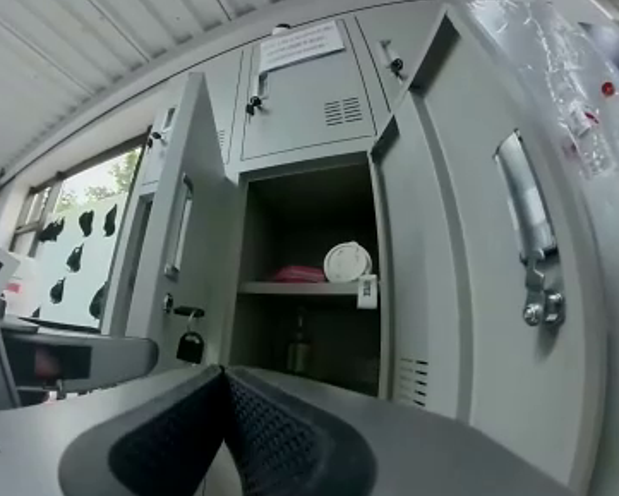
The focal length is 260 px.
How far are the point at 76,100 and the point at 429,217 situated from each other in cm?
279.6

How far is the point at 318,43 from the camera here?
546 mm

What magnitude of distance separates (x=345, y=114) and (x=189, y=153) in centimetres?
33.3

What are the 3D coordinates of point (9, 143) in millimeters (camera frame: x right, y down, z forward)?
(-3447, -1297, 1594)

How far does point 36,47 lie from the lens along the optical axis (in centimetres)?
89.6

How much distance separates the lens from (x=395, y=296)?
0.355 m

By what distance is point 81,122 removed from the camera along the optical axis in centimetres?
155.8

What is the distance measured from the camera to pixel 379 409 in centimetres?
7.9

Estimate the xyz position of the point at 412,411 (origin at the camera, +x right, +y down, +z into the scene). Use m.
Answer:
(0.035, 0.051, 0.077)

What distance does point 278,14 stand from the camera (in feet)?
3.908

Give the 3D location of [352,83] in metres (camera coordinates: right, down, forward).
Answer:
(0.102, -0.327, 0.486)

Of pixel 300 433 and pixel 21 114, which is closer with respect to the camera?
pixel 300 433

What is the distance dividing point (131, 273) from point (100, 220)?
164.3cm

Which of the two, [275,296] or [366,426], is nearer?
[366,426]

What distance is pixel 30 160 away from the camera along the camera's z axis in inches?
70.27

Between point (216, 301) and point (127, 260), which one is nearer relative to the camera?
point (216, 301)

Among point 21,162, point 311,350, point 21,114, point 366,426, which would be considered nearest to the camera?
point 366,426

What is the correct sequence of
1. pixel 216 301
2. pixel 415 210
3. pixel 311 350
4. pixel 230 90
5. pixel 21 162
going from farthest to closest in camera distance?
pixel 21 162 → pixel 311 350 → pixel 230 90 → pixel 216 301 → pixel 415 210

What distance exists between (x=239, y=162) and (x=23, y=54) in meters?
2.378

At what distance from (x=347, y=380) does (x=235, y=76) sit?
855mm

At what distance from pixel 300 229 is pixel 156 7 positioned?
172.9 centimetres

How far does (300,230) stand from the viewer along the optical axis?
0.794m

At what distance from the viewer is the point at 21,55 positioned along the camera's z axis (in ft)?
2.869
